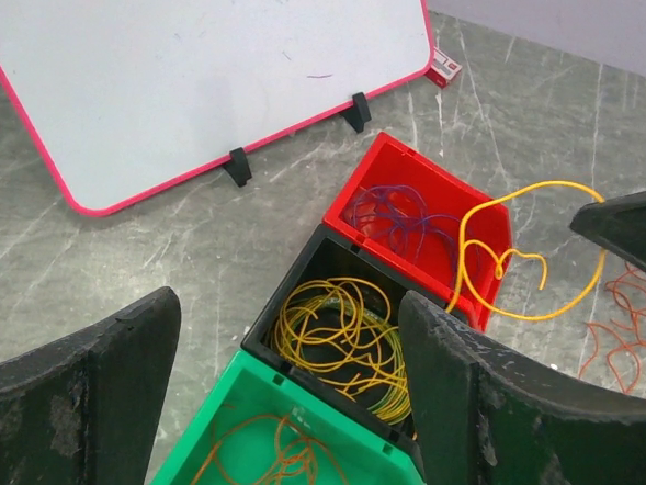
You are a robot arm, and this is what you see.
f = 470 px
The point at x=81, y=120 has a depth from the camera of 378 mm.
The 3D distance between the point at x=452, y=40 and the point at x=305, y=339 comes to 479 mm.
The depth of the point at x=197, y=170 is 437 mm.
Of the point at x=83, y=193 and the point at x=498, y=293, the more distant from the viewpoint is the point at x=498, y=293.
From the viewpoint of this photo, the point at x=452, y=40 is 654 mm away.
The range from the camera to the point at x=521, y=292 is 508 mm.
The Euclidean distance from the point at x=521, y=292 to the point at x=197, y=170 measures 355 mm.
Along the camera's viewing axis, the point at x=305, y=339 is 408 mm out.
